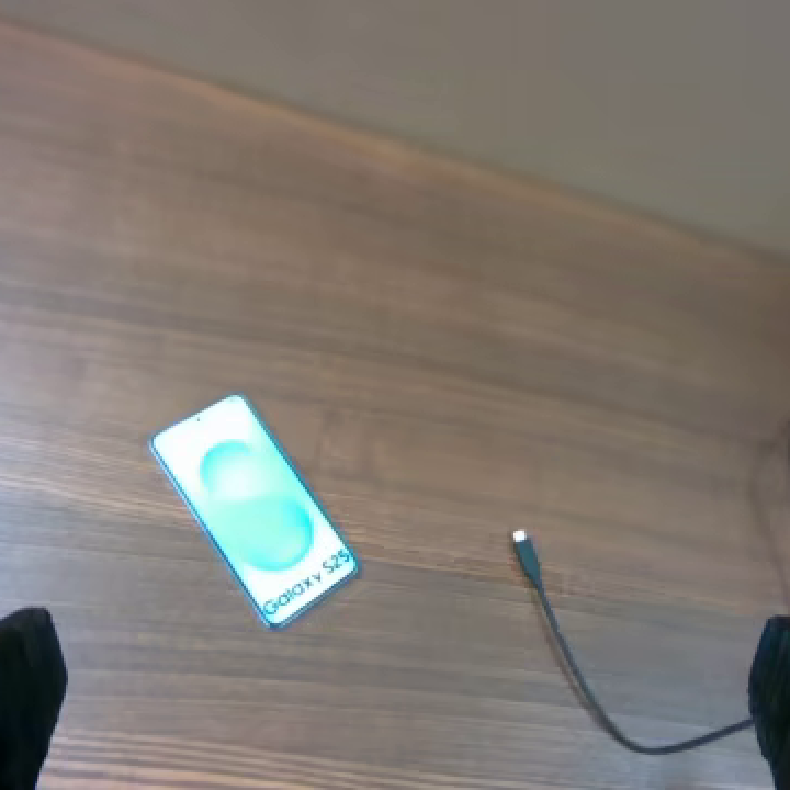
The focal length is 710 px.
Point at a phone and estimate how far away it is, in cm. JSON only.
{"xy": [266, 523], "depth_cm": 45.5}
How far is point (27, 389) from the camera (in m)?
0.45
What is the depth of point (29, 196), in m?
0.51
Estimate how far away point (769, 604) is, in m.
0.56
